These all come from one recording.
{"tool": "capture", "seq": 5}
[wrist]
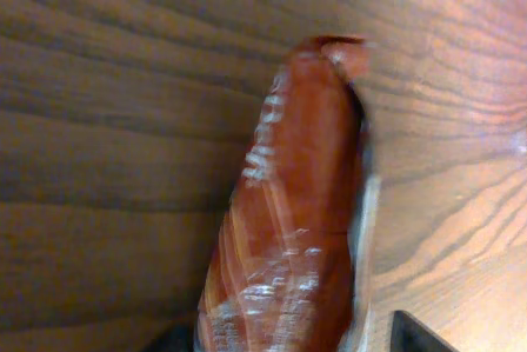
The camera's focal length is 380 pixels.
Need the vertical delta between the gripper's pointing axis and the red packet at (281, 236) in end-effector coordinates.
Up: 3.1 centimetres.
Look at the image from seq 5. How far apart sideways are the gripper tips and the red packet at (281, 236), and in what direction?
Right: 0.1 centimetres.
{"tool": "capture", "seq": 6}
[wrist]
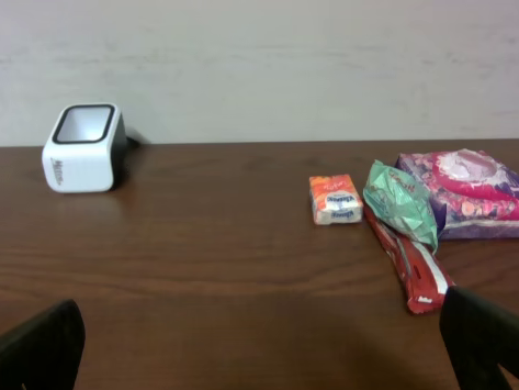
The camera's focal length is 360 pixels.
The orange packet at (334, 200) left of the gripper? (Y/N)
N.
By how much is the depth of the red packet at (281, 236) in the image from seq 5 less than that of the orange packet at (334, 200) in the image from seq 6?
31.4 centimetres.
